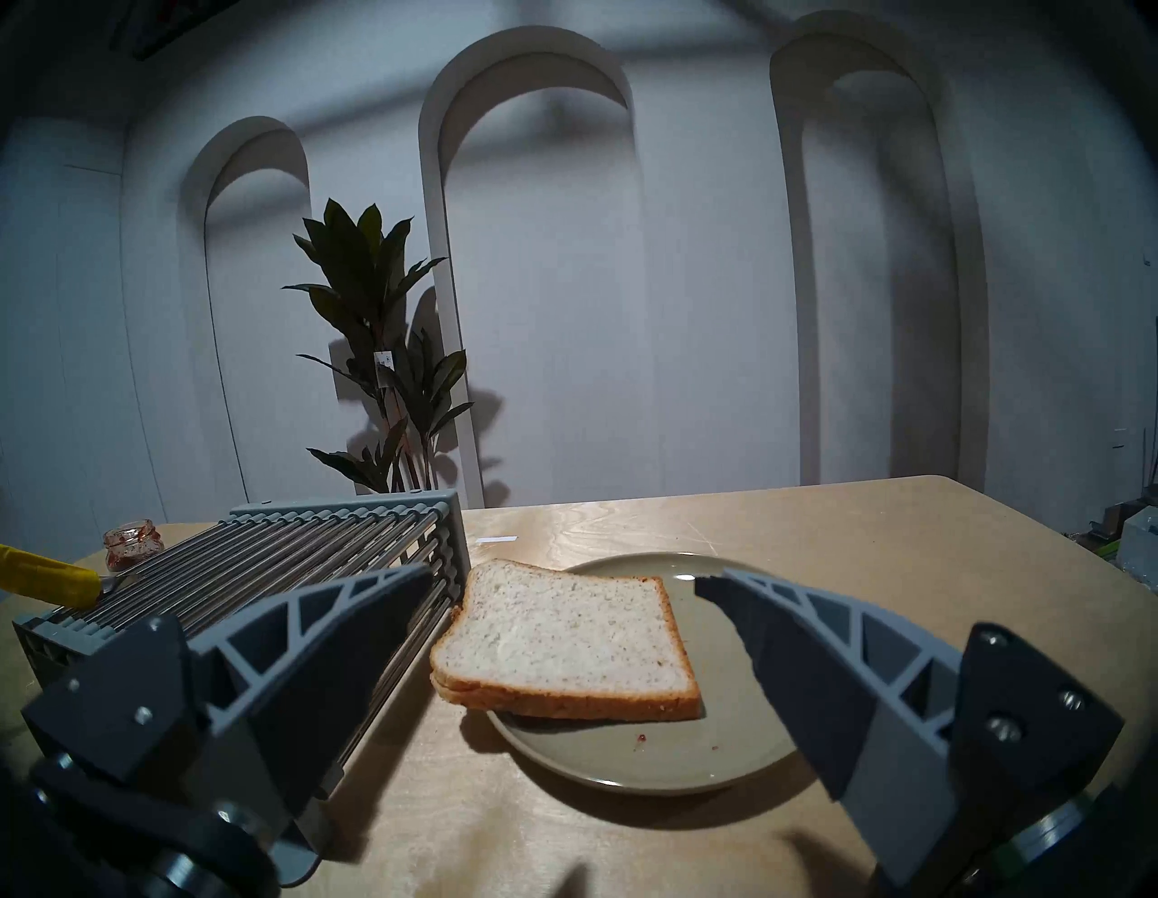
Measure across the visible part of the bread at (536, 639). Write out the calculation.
True size ≈ 12.7 cm
Opposite edges: (448, 630), (687, 657)
Apparent size = √((687 - 448)² + (657 - 630)²) = 241 px
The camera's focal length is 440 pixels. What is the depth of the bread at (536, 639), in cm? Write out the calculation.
Depth = focal length · true size / apparent size = 440 · 12.7 / 241 = 23.2 cm
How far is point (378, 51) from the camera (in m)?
1.439
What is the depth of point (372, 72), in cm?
145.9
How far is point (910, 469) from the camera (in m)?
1.724
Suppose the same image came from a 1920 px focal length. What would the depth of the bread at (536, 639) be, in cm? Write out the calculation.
Depth = focal length · true size / apparent size = 1920 · 12.7 / 241 = 101.2 cm
